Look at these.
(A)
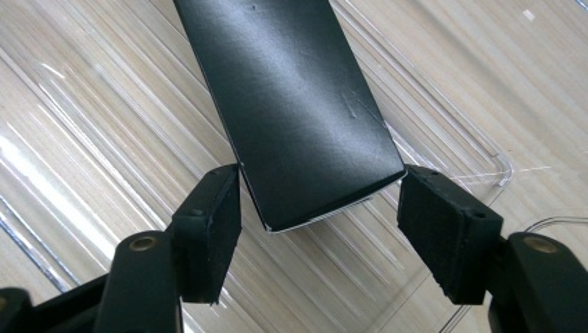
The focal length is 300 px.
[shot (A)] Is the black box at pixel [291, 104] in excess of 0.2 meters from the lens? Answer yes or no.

No

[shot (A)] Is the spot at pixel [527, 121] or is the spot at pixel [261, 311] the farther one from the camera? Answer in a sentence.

Out of the spot at pixel [527, 121] and the spot at pixel [261, 311], the one further from the camera is the spot at pixel [527, 121].

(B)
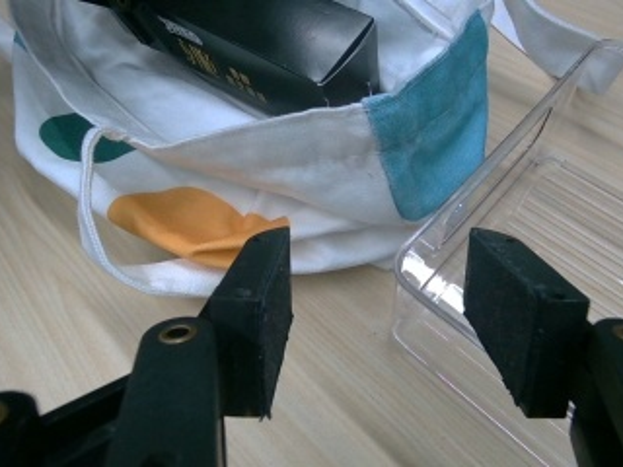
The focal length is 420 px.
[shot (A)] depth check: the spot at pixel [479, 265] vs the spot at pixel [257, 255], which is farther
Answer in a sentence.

When the spot at pixel [479, 265] and the spot at pixel [257, 255] are compared by camera distance, the farther is the spot at pixel [257, 255].

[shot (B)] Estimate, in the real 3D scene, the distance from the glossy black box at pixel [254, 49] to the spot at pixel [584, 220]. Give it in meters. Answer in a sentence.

The vector from the glossy black box at pixel [254, 49] to the spot at pixel [584, 220] has a length of 0.202 meters.

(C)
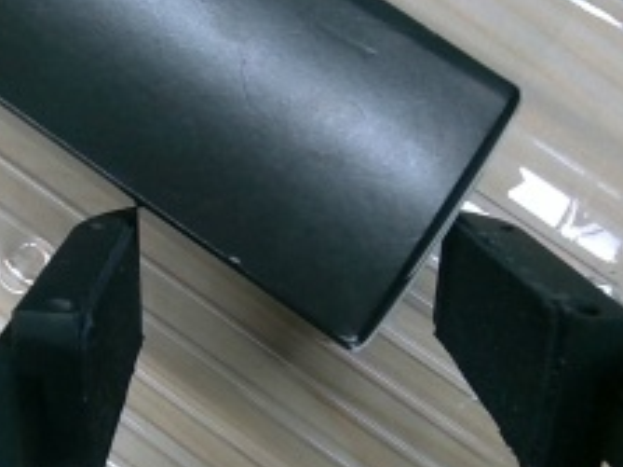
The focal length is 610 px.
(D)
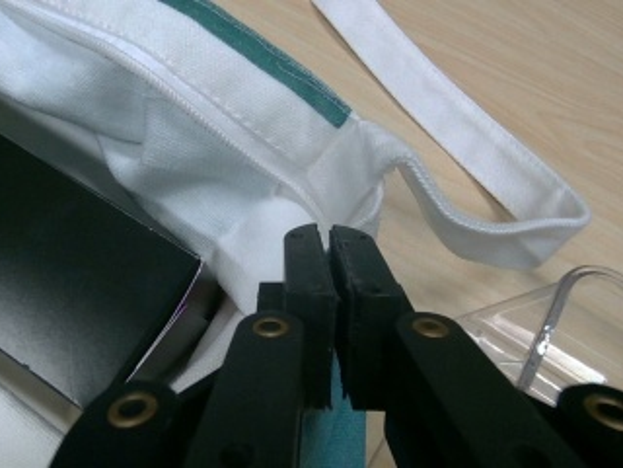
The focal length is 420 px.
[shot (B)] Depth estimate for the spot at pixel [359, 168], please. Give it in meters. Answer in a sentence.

The distance from the camera to the spot at pixel [359, 168] is 0.168 meters.

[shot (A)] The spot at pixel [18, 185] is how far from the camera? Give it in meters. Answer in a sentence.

From the look of it, the spot at pixel [18, 185] is 0.143 meters from the camera.

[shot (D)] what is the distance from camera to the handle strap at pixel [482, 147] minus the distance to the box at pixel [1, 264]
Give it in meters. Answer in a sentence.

The additional distance from the camera to the handle strap at pixel [482, 147], beyond the box at pixel [1, 264], is 0.092 meters.

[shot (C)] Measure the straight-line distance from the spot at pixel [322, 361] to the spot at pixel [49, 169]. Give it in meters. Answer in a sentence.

As the crow flies, the spot at pixel [322, 361] to the spot at pixel [49, 169] is 0.081 meters.

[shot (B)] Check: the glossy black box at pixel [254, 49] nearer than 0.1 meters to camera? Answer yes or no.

No

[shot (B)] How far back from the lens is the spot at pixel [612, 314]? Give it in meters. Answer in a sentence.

Relative to the camera, the spot at pixel [612, 314] sits at a depth of 0.196 meters.

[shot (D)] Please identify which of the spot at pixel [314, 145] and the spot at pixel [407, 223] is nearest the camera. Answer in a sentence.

Of the spot at pixel [407, 223] and the spot at pixel [314, 145], the one nearer the lens is the spot at pixel [314, 145].

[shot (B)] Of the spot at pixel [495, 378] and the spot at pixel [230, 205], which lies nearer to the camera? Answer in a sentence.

Weighing the spot at pixel [495, 378] against the spot at pixel [230, 205] for camera distance, the nearer is the spot at pixel [495, 378].

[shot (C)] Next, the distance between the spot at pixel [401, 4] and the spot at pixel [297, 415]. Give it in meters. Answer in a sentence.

The distance separating the spot at pixel [401, 4] and the spot at pixel [297, 415] is roughly 0.108 meters.

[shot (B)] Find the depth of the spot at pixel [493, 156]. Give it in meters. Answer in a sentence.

The camera is separated from the spot at pixel [493, 156] by 0.160 meters.

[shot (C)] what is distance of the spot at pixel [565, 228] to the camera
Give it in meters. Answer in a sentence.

The scene depth at the spot at pixel [565, 228] is 0.160 meters.

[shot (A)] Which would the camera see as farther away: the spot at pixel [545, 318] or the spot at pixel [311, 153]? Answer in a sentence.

In terms of distance to the camera, between the spot at pixel [545, 318] and the spot at pixel [311, 153] the larger belongs to the spot at pixel [311, 153].

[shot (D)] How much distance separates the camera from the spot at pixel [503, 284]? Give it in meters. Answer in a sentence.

The spot at pixel [503, 284] appears at a camera distance of 0.187 meters.

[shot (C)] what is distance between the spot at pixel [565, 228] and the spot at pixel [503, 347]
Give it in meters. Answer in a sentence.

The distance of the spot at pixel [565, 228] from the spot at pixel [503, 347] is about 0.084 meters.

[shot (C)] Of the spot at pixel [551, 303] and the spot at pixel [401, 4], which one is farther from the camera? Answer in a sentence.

Seen from the camera, of the spot at pixel [401, 4] and the spot at pixel [551, 303] the further one is the spot at pixel [401, 4].

